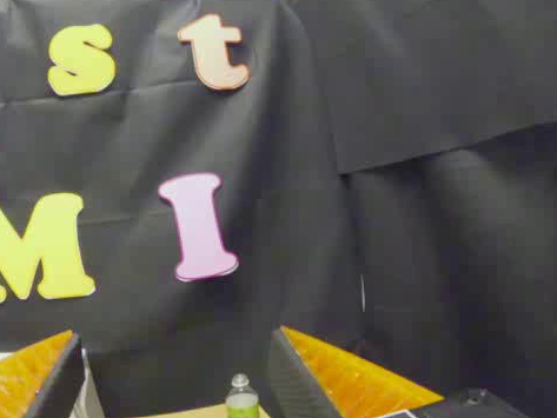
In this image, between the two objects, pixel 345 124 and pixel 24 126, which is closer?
pixel 24 126

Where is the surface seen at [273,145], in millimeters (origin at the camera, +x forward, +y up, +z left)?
(1058, 201, 9)

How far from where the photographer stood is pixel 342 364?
12.7 cm

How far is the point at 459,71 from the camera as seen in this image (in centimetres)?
70.3

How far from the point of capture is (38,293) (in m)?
0.774

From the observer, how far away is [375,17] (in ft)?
2.806

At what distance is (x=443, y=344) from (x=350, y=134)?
683 mm

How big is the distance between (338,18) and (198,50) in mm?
432

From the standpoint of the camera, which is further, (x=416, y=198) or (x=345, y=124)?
(x=345, y=124)

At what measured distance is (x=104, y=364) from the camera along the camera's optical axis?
2.694 feet

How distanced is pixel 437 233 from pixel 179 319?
2.232 ft

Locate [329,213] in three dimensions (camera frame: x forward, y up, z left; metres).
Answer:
(1.091, -0.016, -0.149)

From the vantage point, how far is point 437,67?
2.465 ft

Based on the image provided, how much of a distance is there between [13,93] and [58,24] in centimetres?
27.6

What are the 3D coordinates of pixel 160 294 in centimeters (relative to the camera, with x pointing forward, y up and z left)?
(89.1, -24.9, 28.4)

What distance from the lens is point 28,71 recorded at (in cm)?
78.1

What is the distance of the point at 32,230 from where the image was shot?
78.4cm

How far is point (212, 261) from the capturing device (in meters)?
0.936

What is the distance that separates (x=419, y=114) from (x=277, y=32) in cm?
56.5

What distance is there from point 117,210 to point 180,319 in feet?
1.188

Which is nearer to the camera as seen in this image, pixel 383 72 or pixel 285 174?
pixel 383 72
